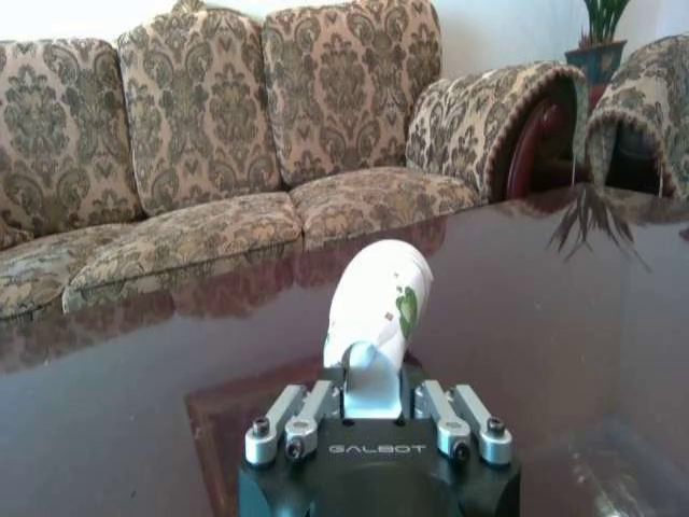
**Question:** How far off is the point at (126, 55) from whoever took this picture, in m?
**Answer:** 1.27

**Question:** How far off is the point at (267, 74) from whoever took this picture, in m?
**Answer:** 1.36

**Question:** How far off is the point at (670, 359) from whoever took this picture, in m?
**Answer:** 0.24

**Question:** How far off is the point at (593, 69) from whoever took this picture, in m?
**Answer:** 1.75

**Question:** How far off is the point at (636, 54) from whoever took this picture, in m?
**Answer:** 0.85

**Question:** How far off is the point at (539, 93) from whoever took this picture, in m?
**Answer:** 0.94

